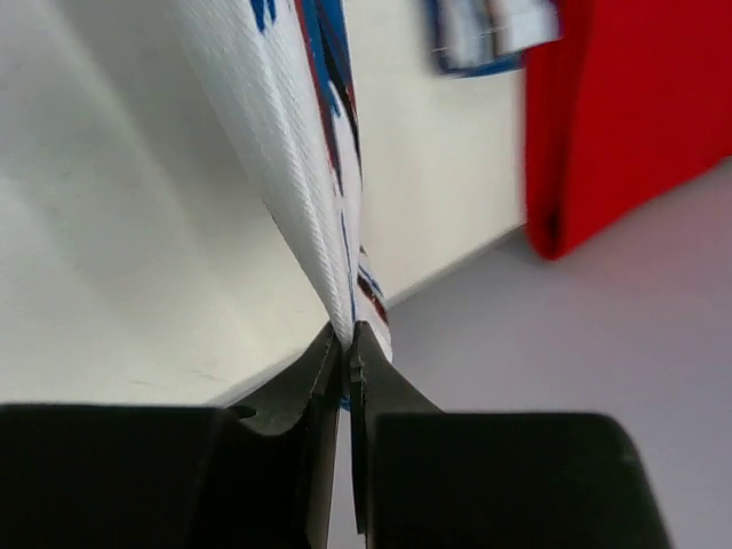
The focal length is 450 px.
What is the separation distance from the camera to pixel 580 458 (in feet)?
0.102

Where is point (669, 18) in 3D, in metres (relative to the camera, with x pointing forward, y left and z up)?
(0.320, -0.219, 0.190)

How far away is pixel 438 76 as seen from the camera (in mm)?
278

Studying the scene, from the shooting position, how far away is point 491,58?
0.899ft

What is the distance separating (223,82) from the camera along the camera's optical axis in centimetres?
10.0

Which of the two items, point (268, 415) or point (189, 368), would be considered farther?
point (189, 368)

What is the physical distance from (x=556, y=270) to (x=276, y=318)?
0.242 meters

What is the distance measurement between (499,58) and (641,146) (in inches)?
7.13

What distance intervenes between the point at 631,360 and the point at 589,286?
0.258 feet

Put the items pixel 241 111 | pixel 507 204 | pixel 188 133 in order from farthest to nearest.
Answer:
1. pixel 507 204
2. pixel 188 133
3. pixel 241 111

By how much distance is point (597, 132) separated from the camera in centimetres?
33.8

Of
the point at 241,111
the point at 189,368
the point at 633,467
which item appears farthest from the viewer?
the point at 189,368

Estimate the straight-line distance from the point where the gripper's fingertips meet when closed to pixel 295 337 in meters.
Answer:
0.172

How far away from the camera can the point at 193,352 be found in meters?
0.278

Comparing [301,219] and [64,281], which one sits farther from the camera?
[64,281]

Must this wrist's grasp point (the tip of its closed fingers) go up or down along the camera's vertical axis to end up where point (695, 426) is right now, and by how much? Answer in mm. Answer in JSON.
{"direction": "down", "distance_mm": 69}

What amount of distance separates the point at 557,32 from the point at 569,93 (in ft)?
0.137

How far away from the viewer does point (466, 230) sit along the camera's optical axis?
0.353 m

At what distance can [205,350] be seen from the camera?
11.06 inches

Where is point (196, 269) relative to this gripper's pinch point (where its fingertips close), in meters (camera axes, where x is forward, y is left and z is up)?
(0.105, 0.091, 0.023)

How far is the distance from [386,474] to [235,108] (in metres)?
0.094

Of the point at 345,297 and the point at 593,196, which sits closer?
the point at 345,297

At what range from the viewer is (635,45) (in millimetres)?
315

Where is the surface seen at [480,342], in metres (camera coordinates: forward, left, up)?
(0.342, -0.087, -0.047)

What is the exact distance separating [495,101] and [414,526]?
32.6 centimetres

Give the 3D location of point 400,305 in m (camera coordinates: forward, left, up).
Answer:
(0.384, -0.029, -0.021)

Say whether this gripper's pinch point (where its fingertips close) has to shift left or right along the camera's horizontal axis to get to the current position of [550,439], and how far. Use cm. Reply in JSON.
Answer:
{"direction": "right", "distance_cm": 2.0}
